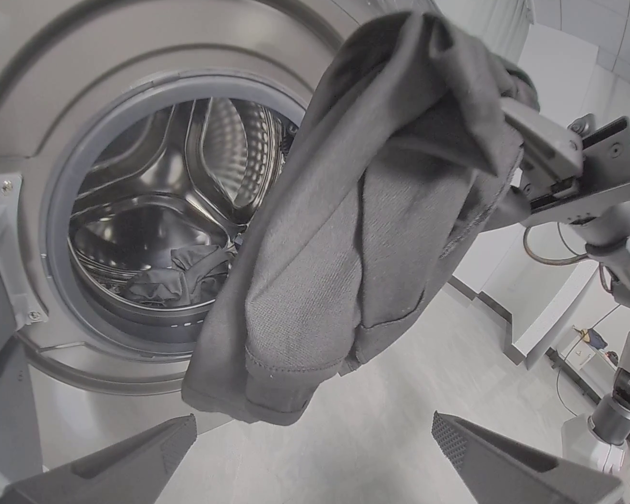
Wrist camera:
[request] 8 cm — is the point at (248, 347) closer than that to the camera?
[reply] no
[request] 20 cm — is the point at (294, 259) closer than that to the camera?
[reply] yes
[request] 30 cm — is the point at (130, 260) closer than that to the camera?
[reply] no
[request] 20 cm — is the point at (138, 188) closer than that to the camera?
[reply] no
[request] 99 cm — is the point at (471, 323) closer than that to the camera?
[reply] no
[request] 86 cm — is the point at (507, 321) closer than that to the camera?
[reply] no
